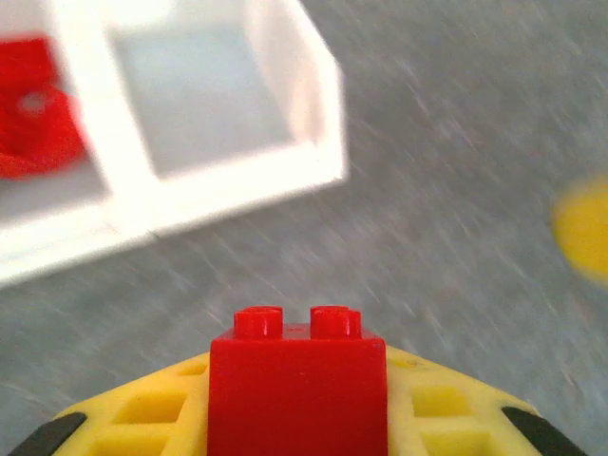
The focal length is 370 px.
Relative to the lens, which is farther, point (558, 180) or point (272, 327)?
point (558, 180)

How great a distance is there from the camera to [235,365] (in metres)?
0.069

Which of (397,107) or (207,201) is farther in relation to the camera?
(397,107)

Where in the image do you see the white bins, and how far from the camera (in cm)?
[218,194], 20.8 cm

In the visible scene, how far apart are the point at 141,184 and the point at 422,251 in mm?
181

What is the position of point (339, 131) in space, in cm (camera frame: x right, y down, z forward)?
(2.4, -5.8, 22.1)

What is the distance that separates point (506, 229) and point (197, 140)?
9.13 inches

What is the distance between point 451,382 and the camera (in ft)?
0.234

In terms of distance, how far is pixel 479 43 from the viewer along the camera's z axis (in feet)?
1.136

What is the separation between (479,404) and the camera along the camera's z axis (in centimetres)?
6.5

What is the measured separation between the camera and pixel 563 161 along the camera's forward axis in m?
0.304

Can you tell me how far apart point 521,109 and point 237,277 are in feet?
0.921

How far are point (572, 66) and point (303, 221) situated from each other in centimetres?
31.4

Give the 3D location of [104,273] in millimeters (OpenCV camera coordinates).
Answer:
(-115, 26, 220)

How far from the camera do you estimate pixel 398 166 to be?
0.914ft

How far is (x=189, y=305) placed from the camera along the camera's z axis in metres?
0.220

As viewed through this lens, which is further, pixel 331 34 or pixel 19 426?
pixel 331 34

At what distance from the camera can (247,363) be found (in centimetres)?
6.9
